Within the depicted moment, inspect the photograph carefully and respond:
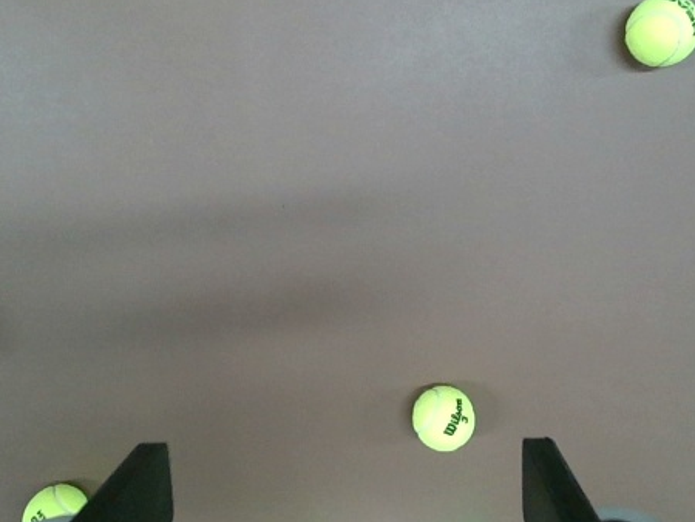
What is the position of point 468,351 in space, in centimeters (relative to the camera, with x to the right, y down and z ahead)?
(13.6, 10.1, 66.9)

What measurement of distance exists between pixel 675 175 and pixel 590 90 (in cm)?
12.9

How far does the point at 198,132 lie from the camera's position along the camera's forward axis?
627 mm

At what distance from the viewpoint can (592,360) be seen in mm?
661

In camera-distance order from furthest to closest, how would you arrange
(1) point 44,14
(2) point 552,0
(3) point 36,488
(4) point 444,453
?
(3) point 36,488
(4) point 444,453
(1) point 44,14
(2) point 552,0

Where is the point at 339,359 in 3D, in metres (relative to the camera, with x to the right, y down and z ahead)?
(-0.009, 0.110, 0.683)

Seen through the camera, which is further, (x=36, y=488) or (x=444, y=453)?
(x=36, y=488)

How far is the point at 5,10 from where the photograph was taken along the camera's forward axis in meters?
0.61

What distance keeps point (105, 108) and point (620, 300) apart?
0.59 meters

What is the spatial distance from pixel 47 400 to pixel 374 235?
16.96 inches

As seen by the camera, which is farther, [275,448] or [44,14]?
[275,448]

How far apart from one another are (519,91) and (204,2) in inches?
12.96

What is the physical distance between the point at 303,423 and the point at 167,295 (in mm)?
213

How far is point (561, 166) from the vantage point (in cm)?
60.7

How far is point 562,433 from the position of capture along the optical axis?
0.69m

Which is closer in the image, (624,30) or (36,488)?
(624,30)

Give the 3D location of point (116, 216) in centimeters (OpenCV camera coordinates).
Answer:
(-24.8, -4.8, 65.9)

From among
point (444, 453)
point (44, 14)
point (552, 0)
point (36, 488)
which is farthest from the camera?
point (36, 488)

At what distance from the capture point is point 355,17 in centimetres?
58.4

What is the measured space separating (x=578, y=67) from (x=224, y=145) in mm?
372

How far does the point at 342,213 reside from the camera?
25.15 inches

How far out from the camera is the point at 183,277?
67.1cm

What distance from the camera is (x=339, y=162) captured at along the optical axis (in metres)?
0.62
